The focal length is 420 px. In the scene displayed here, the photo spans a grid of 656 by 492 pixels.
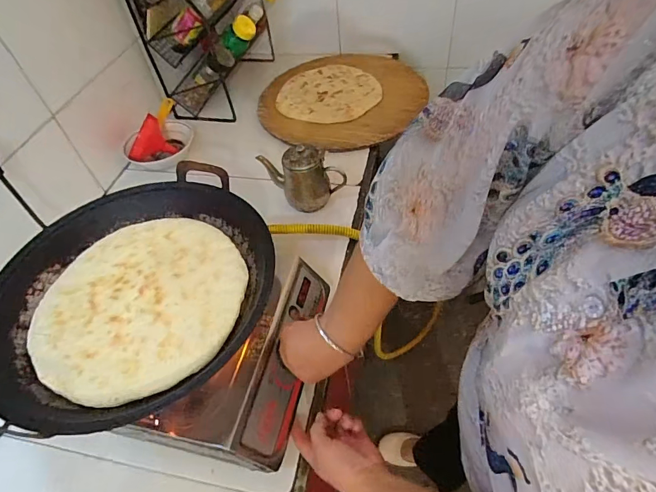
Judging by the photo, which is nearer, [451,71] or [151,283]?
[151,283]

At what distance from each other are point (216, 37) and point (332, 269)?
66.5 cm

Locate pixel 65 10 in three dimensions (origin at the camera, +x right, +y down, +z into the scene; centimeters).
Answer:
(-54.7, -49.0, 86.6)

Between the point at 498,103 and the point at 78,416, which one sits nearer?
the point at 498,103

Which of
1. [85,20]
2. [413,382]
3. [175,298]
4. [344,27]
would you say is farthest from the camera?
[413,382]

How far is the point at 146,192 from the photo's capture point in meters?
0.665

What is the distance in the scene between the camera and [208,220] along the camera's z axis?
66.1cm

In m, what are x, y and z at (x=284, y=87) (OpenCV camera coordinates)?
(-0.123, -0.444, 1.165)

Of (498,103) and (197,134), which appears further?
(197,134)

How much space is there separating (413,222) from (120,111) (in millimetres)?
908

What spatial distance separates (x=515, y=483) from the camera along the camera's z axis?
282mm

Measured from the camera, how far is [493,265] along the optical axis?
31.9 centimetres

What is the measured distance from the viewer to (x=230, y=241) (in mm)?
620

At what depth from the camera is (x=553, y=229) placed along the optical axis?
26.4 centimetres

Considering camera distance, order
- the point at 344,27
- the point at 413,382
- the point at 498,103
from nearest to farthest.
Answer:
the point at 498,103 < the point at 344,27 < the point at 413,382

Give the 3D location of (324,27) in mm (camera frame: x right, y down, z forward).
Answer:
(-11, -679, 1293)

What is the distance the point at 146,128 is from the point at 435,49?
0.847 meters

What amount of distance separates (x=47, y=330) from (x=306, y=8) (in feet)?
3.684

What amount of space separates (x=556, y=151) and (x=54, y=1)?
1009 mm

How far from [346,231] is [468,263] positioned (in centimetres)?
42.0

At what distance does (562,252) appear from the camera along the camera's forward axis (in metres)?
0.251

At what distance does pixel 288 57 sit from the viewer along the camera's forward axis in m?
1.356

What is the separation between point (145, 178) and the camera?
0.992m
